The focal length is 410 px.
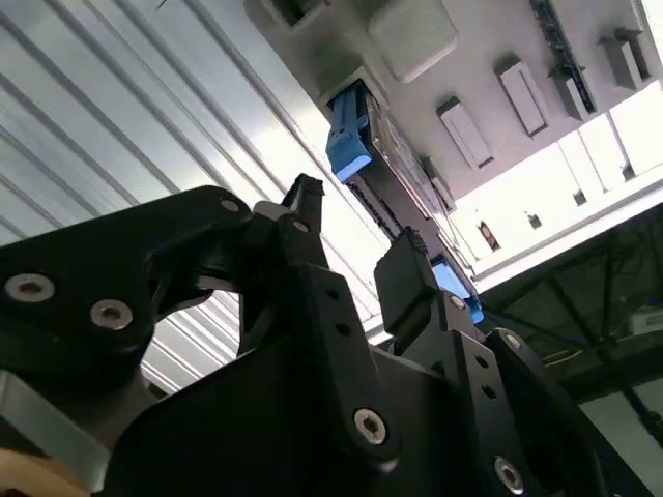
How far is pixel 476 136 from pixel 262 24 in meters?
0.175

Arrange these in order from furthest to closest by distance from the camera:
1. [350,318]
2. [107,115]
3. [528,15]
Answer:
[107,115]
[528,15]
[350,318]

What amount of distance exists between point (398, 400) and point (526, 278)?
141.7 cm

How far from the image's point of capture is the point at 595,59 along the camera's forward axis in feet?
0.932

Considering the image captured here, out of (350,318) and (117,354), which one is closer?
(117,354)

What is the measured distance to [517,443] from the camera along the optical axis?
0.074 meters

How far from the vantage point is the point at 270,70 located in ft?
1.009

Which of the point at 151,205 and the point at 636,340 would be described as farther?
the point at 636,340

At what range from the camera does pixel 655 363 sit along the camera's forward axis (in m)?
1.493

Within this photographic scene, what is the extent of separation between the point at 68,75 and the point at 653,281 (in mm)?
1678

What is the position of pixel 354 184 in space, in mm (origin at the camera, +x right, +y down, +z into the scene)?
(11, -28, 185)

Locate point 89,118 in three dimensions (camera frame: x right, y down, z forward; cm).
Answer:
(-19.7, -10.5, 33.4)

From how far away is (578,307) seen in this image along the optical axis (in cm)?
142.1

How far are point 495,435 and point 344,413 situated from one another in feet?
0.099

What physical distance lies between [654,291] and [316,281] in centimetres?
171.0

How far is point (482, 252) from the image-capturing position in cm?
38.3

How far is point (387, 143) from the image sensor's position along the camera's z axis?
0.208 metres

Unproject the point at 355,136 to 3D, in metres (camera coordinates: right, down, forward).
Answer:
(0.011, -0.047, 0.177)

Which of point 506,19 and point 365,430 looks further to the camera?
point 506,19

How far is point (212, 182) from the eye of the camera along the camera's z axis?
36.0 cm

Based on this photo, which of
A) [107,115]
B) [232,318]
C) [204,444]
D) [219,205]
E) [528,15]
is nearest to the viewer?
[204,444]

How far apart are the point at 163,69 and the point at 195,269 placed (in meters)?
0.270

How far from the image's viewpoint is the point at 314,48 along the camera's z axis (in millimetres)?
292
